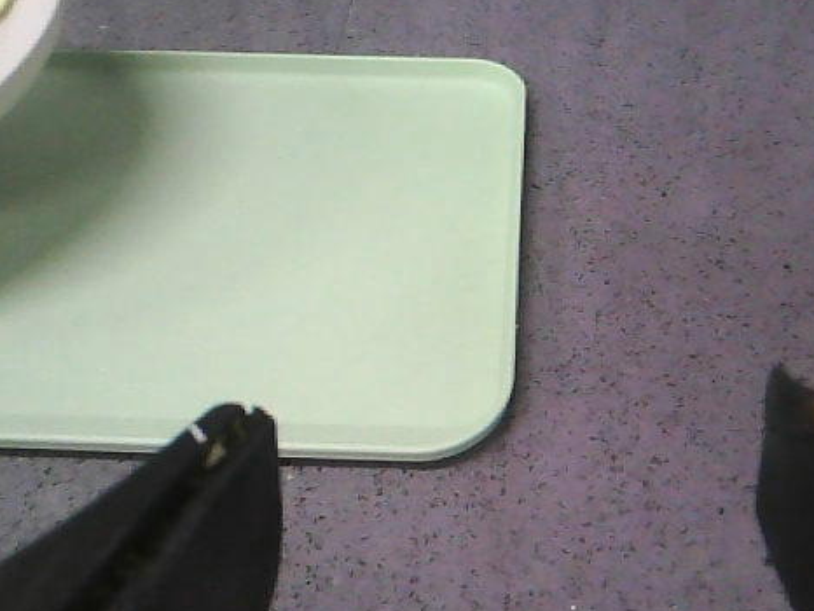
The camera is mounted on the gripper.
Carrying the tray @ (x=184, y=233) to the plate @ (x=2, y=58) means a horizontal move to the left in the frame.
The plate @ (x=2, y=58) is the target; the vertical direction the tray @ (x=184, y=233) needs to travel in the image is up.
